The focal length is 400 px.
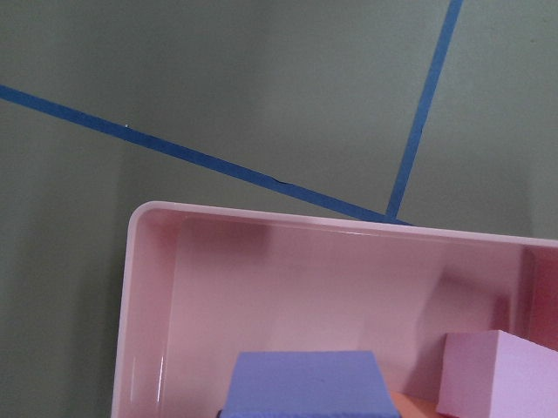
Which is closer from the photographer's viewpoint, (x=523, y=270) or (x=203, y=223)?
(x=203, y=223)

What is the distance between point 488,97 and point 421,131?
0.213ft

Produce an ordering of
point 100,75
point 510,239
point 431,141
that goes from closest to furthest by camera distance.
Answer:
point 510,239
point 100,75
point 431,141

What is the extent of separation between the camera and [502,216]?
34.3 centimetres

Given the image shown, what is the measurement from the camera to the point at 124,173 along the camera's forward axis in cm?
32.0

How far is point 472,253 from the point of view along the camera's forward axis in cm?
33.9

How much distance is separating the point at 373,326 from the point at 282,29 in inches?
10.02

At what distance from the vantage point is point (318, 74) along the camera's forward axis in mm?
330

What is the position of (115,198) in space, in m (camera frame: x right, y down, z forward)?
(-0.129, -0.010, 0.320)

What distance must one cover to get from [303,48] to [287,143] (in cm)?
7.8

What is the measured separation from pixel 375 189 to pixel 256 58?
144 mm

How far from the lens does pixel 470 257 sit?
1.113 feet

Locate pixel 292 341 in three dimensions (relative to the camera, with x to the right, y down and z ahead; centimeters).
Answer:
(1.1, 10.7, 32.9)

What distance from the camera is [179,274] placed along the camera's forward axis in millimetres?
320

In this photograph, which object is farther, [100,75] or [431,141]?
[431,141]

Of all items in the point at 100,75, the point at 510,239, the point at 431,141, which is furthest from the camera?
the point at 431,141

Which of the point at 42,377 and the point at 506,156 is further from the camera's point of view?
the point at 506,156

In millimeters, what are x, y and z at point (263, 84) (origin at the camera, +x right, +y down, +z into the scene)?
(-12, -102, 327)

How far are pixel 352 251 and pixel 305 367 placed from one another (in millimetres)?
206

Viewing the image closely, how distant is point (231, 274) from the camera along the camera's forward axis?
1.062 feet

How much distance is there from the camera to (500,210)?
13.51 inches

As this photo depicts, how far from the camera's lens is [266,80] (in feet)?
1.072

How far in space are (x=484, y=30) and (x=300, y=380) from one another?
33.8cm
